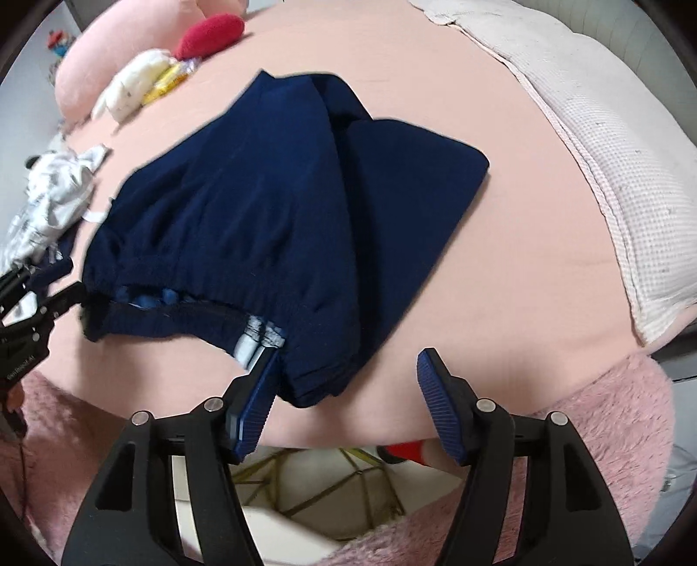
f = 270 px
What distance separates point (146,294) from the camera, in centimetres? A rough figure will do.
15 centimetres

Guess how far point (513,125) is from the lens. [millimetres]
182 millimetres

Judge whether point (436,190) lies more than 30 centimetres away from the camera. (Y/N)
N

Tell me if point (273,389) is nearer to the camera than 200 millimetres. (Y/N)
Y

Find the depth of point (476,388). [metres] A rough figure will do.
0.12 metres

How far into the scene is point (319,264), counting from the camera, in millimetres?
131 millimetres

